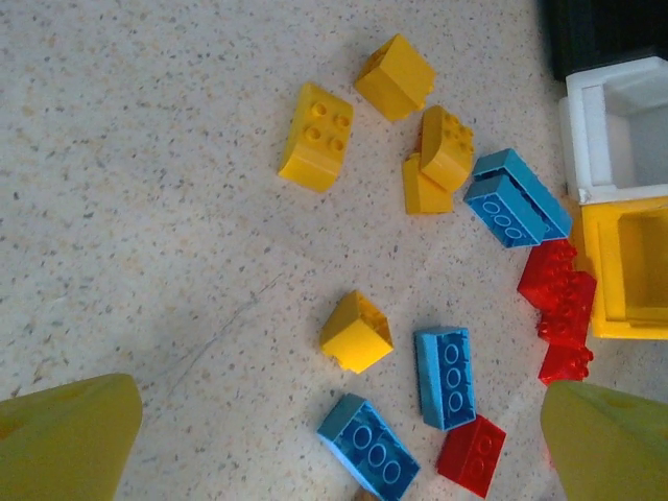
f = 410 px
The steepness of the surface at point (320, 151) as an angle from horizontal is 5°.
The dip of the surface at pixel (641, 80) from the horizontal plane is 88°.
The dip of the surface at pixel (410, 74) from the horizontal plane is 2°.
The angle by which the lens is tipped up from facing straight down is 31°.
